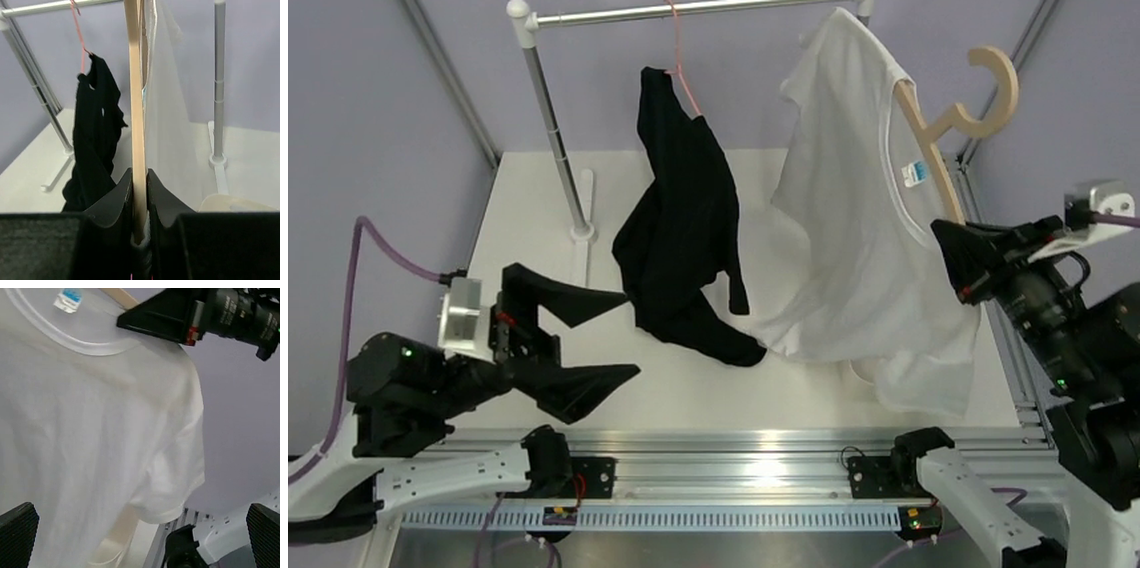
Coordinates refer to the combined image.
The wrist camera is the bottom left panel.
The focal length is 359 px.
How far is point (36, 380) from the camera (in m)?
0.435
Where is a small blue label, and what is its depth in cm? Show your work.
Location: (68, 299)
Edges: (63, 310), (74, 288)
Span in pixels = √((74 - 63)² + (310 - 288)²) = 25 px
Real span ≈ 2.8 cm
Distance from the camera = focal length × real span / span in pixels = 359 × 2.8 / 25 = 40.2 cm
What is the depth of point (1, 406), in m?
0.448
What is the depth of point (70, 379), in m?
0.440
